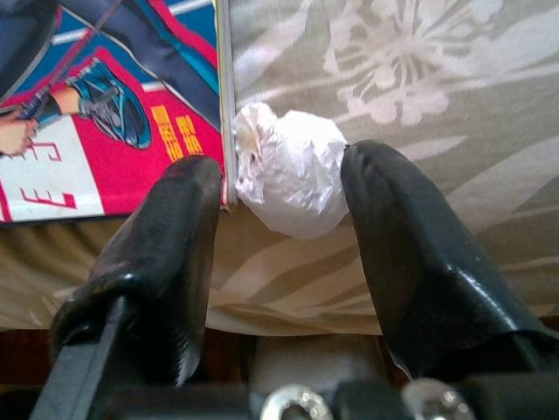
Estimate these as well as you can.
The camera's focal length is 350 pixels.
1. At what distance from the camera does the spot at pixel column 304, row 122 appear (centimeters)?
11.5 centimetres
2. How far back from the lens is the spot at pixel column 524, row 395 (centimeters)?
4.8 centimetres
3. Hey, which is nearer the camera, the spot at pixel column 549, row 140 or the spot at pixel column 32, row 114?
the spot at pixel column 549, row 140
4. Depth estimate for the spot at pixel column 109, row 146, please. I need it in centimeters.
13.3 centimetres
